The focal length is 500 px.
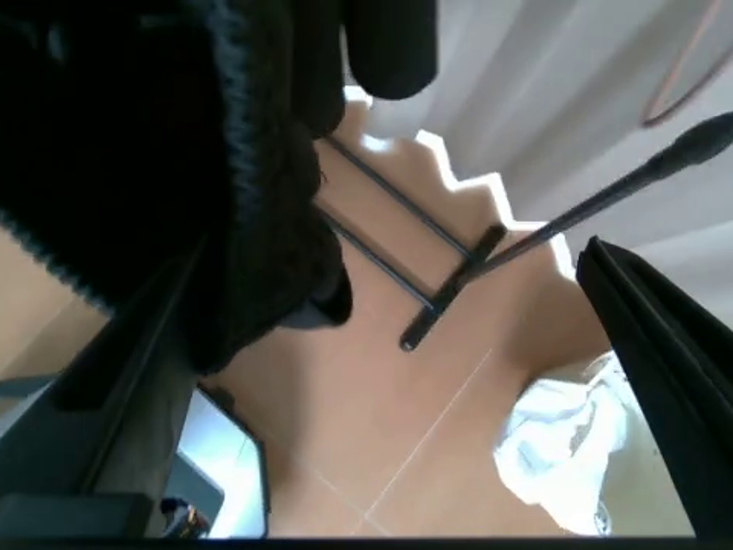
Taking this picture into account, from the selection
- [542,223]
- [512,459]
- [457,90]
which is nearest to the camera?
[512,459]

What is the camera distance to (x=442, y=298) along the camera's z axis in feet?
3.983

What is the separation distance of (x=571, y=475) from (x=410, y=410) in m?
0.414

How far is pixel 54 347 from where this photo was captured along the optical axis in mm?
1104

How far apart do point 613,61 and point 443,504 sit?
97.8 centimetres

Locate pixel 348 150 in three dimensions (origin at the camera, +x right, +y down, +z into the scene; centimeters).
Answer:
(-4.4, -31.9, 127.3)

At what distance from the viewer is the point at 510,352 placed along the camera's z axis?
1240 millimetres

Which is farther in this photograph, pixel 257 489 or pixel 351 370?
pixel 351 370

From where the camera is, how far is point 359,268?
4.035 ft

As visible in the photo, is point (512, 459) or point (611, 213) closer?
point (512, 459)

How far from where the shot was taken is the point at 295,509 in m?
1.112

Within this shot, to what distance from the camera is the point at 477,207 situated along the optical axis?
1.295 meters

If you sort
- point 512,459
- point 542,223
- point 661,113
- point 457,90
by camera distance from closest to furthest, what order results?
1. point 661,113
2. point 512,459
3. point 457,90
4. point 542,223

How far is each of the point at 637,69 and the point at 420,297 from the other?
0.664m

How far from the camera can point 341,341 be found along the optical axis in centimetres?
119.3

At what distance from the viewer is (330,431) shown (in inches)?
45.43

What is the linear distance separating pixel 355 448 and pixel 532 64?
0.877 meters

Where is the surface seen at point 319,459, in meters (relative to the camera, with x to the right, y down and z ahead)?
(-0.106, 0.425, 1.139)

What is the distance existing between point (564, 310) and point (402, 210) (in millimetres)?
494

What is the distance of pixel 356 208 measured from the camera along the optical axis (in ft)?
4.115

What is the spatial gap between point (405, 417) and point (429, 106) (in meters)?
0.729

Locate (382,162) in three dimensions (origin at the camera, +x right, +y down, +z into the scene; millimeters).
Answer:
(43, -290, 1285)
